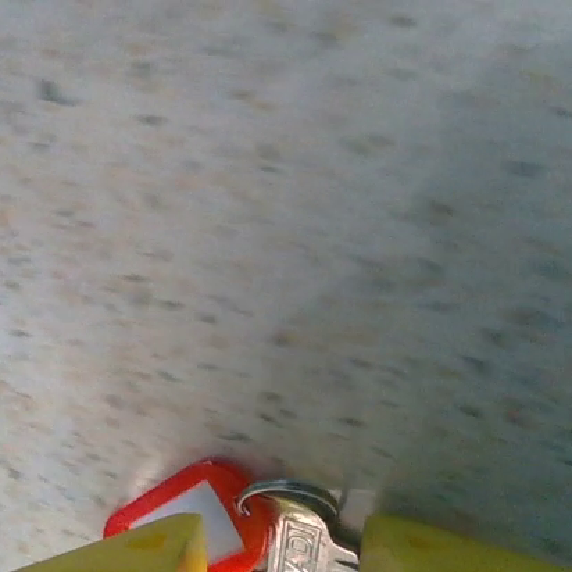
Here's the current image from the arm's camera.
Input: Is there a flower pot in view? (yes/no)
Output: no
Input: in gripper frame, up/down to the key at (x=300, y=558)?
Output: down: 0.9 cm
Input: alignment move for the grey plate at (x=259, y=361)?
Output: not in the image
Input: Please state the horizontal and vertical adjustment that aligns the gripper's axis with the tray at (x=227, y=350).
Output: can't see any tray
